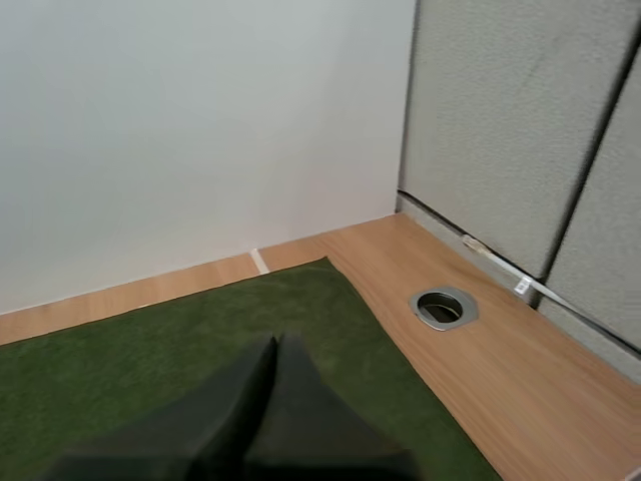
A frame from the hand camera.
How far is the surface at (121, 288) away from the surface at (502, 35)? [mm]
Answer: 551 mm.
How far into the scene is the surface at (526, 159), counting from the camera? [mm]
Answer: 432 mm.
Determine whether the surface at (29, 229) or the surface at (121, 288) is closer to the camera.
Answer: The surface at (29, 229).
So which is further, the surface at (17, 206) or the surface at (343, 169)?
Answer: The surface at (343, 169).
